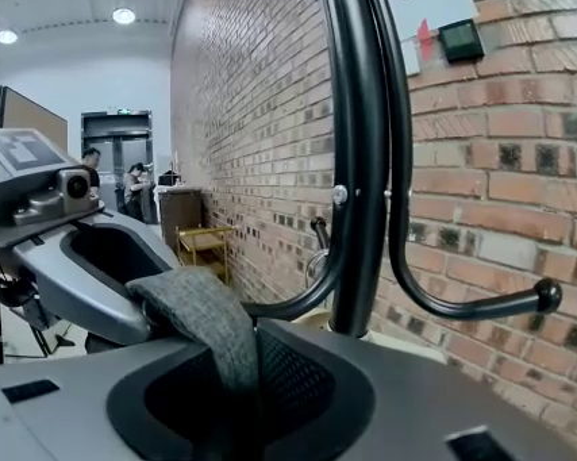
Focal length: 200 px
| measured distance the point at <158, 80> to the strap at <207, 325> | 5.67m. |
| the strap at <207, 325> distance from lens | 0.09m. |
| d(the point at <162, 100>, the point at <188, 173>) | 2.79m. |
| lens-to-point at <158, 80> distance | 3.44m. |
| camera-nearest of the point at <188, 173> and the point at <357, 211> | The point at <357, 211>. |
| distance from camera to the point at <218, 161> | 1.50m. |
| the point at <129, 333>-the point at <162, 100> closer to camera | The point at <129, 333>. |
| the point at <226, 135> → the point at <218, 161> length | 0.26m. |
